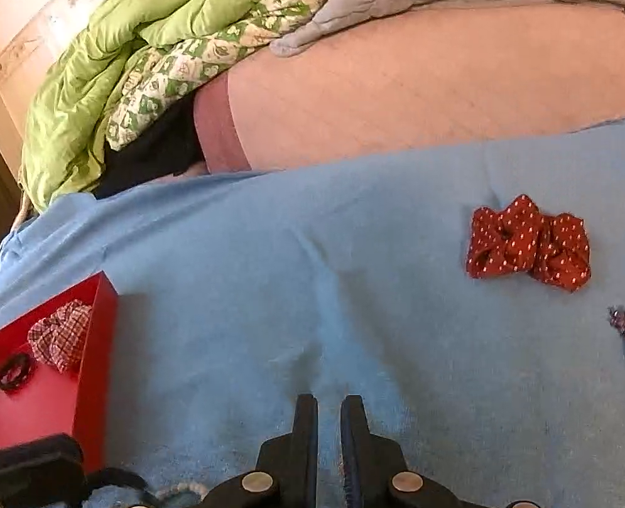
Input: The spot at pixel x=280, y=186 or the tray at x=92, y=375: which one is nearer the camera? Tell me briefly.
Output: Should be the tray at x=92, y=375.
Input: The green quilt at x=110, y=93 or the red dotted scrunchie at x=528, y=250: which one is nearer the camera? Tell me briefly.
Output: Should be the red dotted scrunchie.
Input: The spot at pixel x=108, y=390 or the spot at pixel x=229, y=394: which one is nearer the camera? Tell me briefly.
Output: Should be the spot at pixel x=229, y=394.
Input: The spot at pixel x=593, y=84 or the spot at pixel x=429, y=271: which one is nearer the camera? Tell me briefly.
Output: Should be the spot at pixel x=429, y=271.
Input: The spot at pixel x=52, y=427 or the spot at pixel x=310, y=473: which one is nearer the camera? Tell me briefly.
Output: Should be the spot at pixel x=310, y=473.
Input: what is distance between the green quilt at x=110, y=93 and the tray at x=92, y=375
Tell me briefly.
Output: Close to 0.61 metres.
Input: Say how far the red dotted scrunchie at x=528, y=250 is from the spot at pixel x=429, y=271. Tell me briefly.
Output: Roughly 0.08 metres in a straight line.
